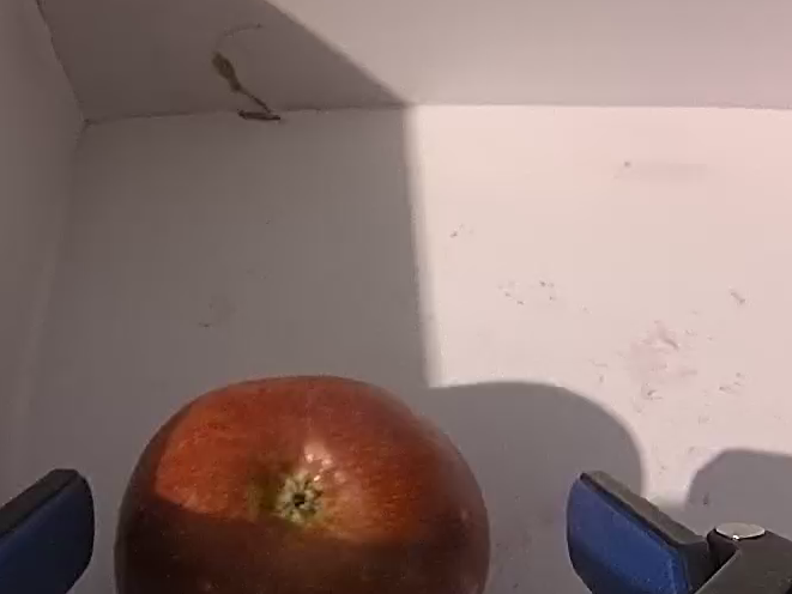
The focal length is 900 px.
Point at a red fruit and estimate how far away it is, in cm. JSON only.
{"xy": [300, 527], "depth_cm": 14.1}
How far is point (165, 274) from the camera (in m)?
0.238
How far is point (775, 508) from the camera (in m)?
0.190
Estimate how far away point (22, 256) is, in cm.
22.0
